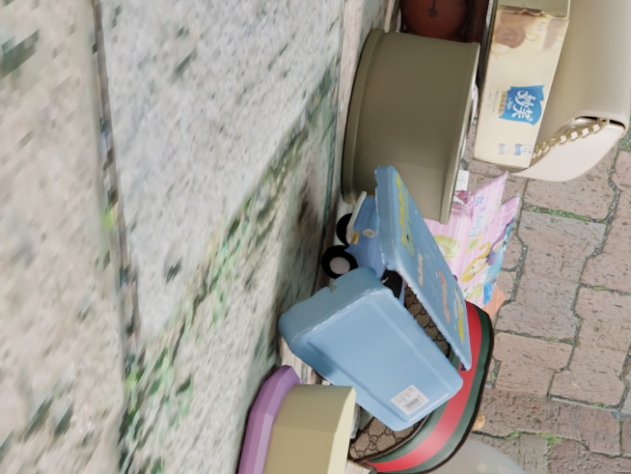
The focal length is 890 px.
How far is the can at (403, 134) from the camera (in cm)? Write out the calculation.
Edge pixels: (453, 41), (426, 218)
True size ≈ 12.6 cm
Size in the image = √((453 - 426)² + (218 - 41)²) = 179 px
Distance from the camera = focal length · true size / size in the image = 890 · 12.6 / 179 = 62.6 cm
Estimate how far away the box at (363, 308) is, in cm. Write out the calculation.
Edge pixels: (407, 186), (295, 355)
True size ≈ 12.3 cm
Size in the image = √((407 - 295)² + (355 - 186)²) = 203 px
Distance from the camera = focal length · true size / size in the image = 890 · 12.3 / 203 = 53.9 cm
